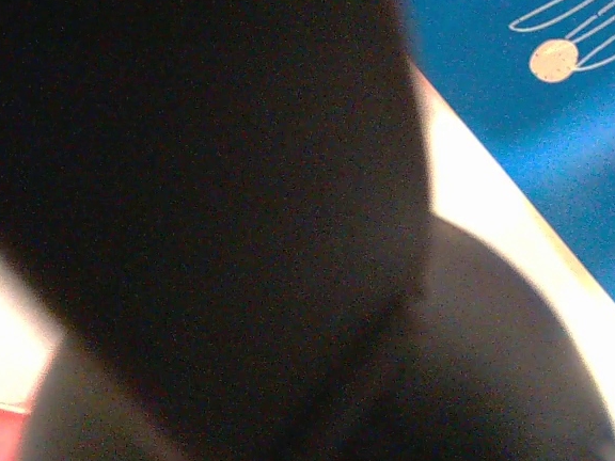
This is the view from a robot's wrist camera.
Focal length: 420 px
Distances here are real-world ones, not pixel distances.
Question: Checking: how far is the point at <525, 188> from the point at <495, 178>? A rough figure will do. Reply in plain English.
Answer: Roughly 3 centimetres in a straight line.

Question: please estimate depth for the point at <495, 178>
A rough figure will do. Reply in plain English.
Answer: The depth is 41 centimetres.

Question: How far does the camera sit from the point at <525, 188>? A rough figure will do. Reply in plain English.
Answer: Depth: 40 centimetres.

Question: Distance from camera to the point at <432, 17>: does it exceed 30 centimetres? (yes/no)
Answer: yes

Question: distance camera the point at <565, 244>
A rough figure will do. Reply in plain English.
Answer: It's 40 centimetres away.

Question: Next, the distance between the point at <458, 53> and the point at <565, 244>. A rough figure will do. Reply in plain English.
Answer: That's roughly 21 centimetres.

